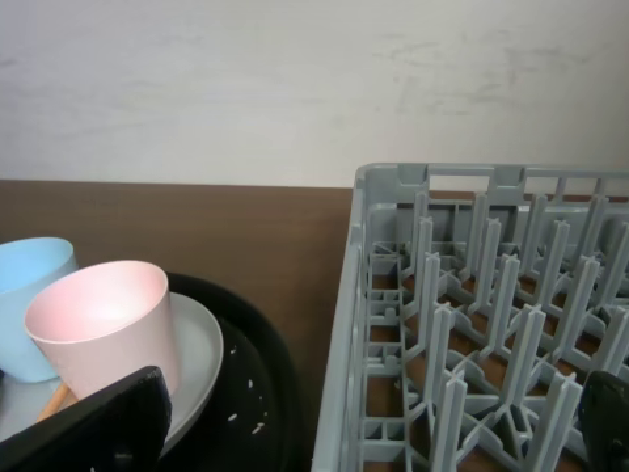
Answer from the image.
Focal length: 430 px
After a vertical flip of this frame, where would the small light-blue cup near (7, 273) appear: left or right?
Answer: left
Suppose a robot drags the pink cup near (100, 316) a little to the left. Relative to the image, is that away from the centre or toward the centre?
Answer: away from the centre
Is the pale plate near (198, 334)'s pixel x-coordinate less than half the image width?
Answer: yes
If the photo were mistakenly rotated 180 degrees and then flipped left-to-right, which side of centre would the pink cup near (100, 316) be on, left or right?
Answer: left
